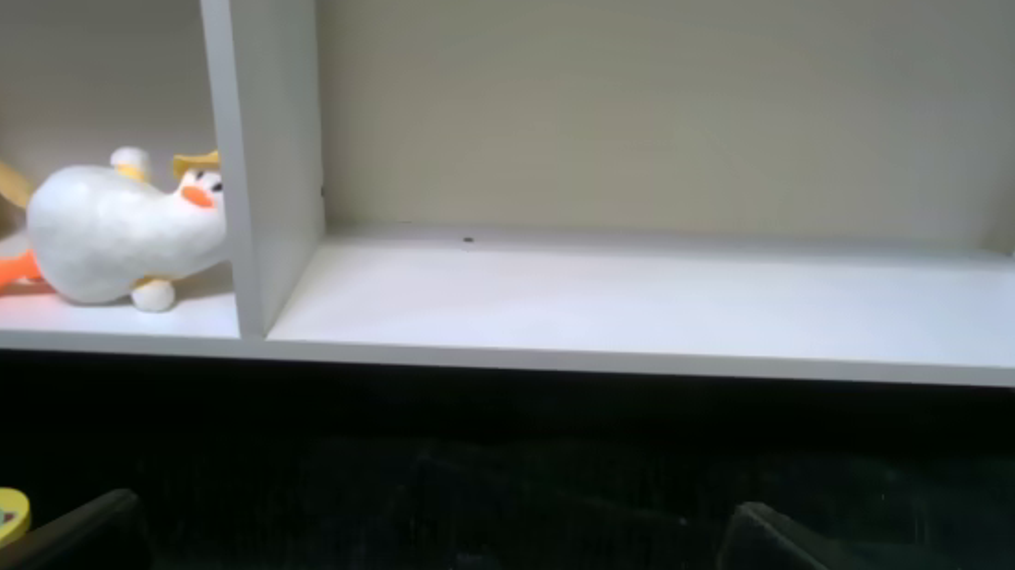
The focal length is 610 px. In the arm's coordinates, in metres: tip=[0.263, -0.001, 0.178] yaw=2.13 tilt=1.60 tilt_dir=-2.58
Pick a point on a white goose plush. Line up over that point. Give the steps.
White goose plush: at (117, 233)
Going straight down, the gripper lands: below the picture
Offset right in the picture ≈ -0.174 m
Offset up in the picture ≈ 0.228 m
Picture right, in the arm's axes = (cos(yaw), sin(yaw)) = (cos(2.13), sin(2.13)) = (-0.531, 0.848)
Picture up, in the arm's axes = (-sin(yaw), cos(yaw)) = (-0.848, -0.531)
Move = offset right × picture right + offset up × picture up = -0.174 × (-0.531, 0.848) + 0.228 × (-0.848, -0.531) = (-0.101, -0.269) m
Target = tip + move = (0.263, -0.001) + (-0.101, -0.269) = (0.162, -0.270) m
Distance to move = √((-0.101)² + (-0.269)²) = 0.287 m
Lined up already (within 0.02 m)? 0.287 ≥ 0.02, so no
